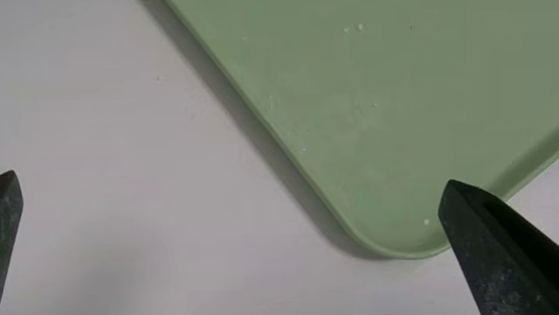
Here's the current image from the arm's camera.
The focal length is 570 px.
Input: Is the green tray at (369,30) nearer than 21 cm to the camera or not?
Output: No.
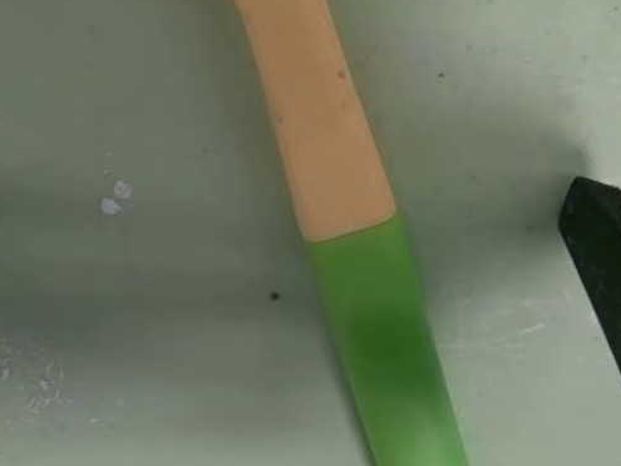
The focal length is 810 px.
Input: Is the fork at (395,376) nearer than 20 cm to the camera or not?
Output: Yes.
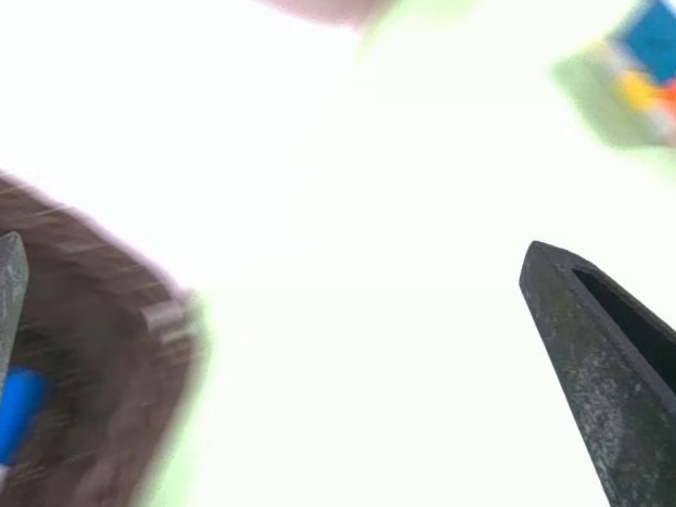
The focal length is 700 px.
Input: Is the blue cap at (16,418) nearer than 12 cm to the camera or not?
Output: No.
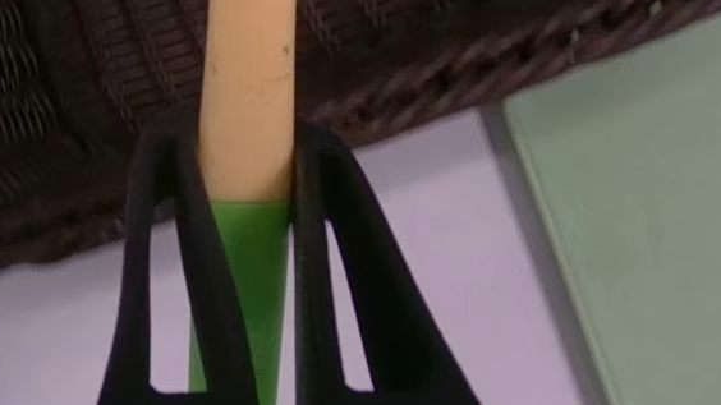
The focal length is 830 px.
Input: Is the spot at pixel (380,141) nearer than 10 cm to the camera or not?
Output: No.
